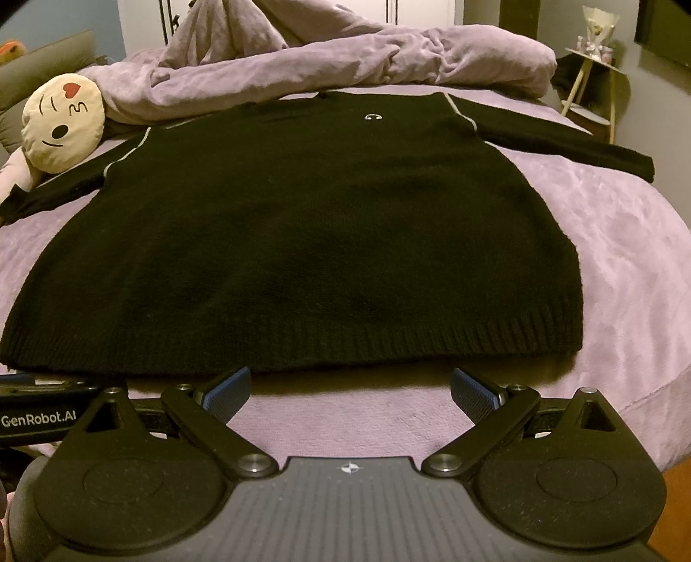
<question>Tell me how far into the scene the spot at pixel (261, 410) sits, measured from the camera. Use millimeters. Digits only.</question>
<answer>183</answer>
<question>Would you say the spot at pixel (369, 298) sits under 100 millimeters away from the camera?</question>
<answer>No.</answer>
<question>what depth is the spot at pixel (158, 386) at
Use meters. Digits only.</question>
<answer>0.189</answer>
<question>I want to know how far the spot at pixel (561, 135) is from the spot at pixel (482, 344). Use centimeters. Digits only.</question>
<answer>48.9</answer>
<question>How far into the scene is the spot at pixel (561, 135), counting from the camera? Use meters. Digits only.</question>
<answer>0.431</answer>
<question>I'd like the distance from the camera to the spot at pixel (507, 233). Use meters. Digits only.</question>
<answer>0.244</answer>
